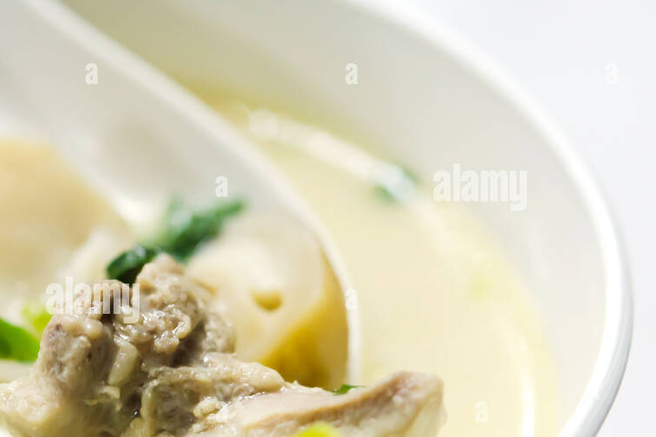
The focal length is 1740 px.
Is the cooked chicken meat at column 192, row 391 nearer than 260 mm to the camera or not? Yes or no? Yes
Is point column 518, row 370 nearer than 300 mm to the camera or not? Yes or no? Yes
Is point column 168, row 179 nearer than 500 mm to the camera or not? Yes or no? Yes
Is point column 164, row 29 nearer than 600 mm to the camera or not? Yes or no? Yes
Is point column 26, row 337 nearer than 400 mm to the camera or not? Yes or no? Yes
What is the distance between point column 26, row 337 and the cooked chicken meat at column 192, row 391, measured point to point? 0.027 m
